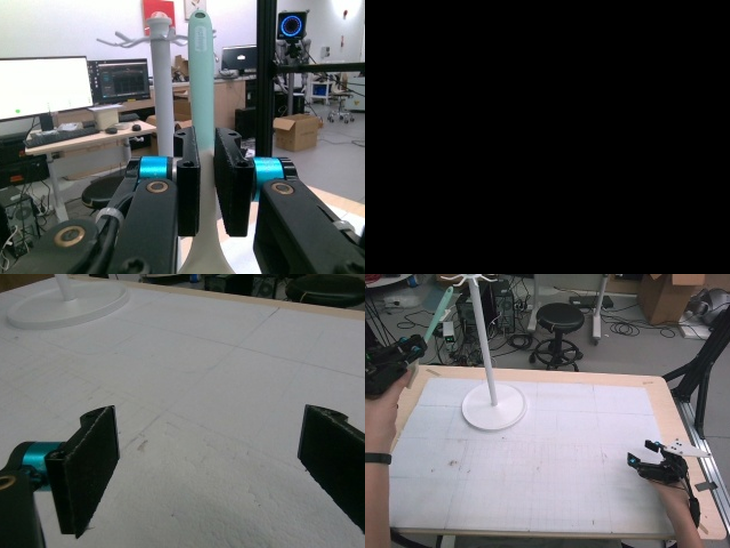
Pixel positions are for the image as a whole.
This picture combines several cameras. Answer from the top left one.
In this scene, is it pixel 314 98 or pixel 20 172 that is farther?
pixel 314 98

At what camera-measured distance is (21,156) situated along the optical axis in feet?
7.73

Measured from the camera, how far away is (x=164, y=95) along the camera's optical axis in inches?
10.27

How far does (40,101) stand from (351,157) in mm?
2958

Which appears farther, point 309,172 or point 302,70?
point 309,172

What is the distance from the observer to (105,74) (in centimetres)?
185.3

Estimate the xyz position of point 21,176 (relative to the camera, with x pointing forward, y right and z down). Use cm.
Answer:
(236.5, -155.6, 38.0)

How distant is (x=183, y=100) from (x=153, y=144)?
0.61 metres

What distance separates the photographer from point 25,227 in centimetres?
144.5

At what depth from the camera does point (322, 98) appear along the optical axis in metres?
5.04

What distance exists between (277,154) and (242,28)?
81.85 inches

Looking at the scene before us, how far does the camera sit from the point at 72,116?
1.96 m

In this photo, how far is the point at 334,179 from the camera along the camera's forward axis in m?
2.20

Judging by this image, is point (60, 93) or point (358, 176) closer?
point (60, 93)

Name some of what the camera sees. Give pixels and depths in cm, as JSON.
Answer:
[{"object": "desk", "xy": [81, 140], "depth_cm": 148.3}, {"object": "keyboard", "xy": [58, 136], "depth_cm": 153.6}]

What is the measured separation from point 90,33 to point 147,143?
4.486ft

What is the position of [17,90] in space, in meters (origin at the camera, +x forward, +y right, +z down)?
(1.463, -0.983, -0.276)

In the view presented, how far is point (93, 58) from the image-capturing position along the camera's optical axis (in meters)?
2.80
